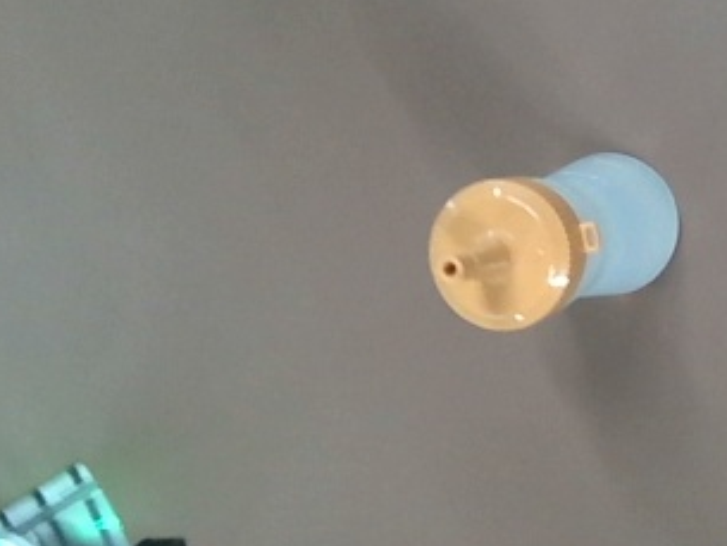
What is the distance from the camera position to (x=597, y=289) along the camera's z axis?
37.9 centimetres

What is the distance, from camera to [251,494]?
58.5 centimetres

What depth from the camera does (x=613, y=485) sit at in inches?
18.31

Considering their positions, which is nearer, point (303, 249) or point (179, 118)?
point (303, 249)

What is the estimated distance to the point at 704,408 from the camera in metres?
0.437

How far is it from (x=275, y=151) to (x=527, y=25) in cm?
16.9

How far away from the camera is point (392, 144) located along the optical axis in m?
0.511

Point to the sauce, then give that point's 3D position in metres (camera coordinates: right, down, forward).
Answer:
(547, 244), at (0.062, -0.010, 0.306)

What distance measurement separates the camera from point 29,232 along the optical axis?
25.87 inches

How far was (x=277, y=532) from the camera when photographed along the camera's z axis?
0.577 m

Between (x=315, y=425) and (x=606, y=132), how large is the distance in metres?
0.241

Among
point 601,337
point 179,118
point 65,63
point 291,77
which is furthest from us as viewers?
point 65,63

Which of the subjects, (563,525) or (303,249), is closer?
(563,525)

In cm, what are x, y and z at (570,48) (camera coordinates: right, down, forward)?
(10.5, -11.4, 45.4)

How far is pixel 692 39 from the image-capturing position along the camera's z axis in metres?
0.422

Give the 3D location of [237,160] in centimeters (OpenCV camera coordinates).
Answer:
(-7.3, -6.7, 56.5)

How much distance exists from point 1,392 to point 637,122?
18.76 inches

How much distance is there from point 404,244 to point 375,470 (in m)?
0.131
